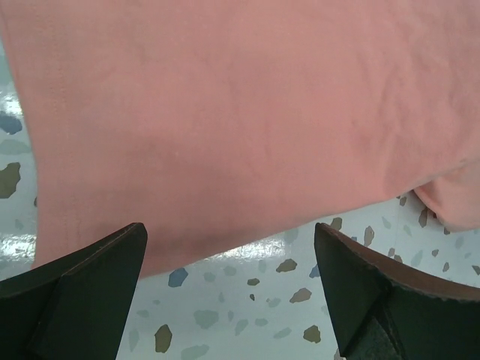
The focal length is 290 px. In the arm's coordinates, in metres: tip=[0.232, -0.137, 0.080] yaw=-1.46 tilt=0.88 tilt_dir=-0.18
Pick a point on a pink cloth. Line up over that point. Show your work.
Pink cloth: pixel (222, 124)
Going straight down, the gripper lands at: (201, 214)
Gap right in the picture ≈ 0.016 m
Gap up in the picture ≈ 0.068 m
Picture right, in the arm's axes = (cos(yaw), sin(yaw)) = (cos(-1.46), sin(-1.46)) = (0.111, -0.994)
Picture up, in the arm's axes = (-sin(yaw), cos(yaw)) = (0.994, 0.111)
Move = gap right · picture right + gap up · picture up = 0.016 · (0.111, -0.994) + 0.068 · (0.994, 0.111) = (0.069, -0.008) m
Goal = tip + move = (0.232, -0.137) + (0.069, -0.008) = (0.301, -0.145) m
Length of the move = √(0.069² + (-0.008)²) = 0.069 m
Lined up to begin with (within 0.02 m)? 0.069 ≥ 0.02, so no
